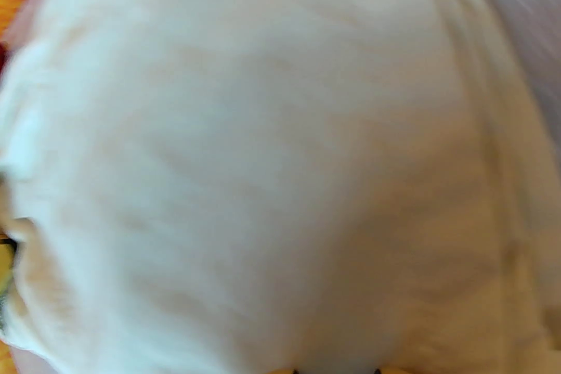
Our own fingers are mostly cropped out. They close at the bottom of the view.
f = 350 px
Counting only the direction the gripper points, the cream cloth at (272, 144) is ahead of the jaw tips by 4 cm.
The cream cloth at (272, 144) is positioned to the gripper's left.
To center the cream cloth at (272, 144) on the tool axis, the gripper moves 2 cm to the left and 5 cm up.
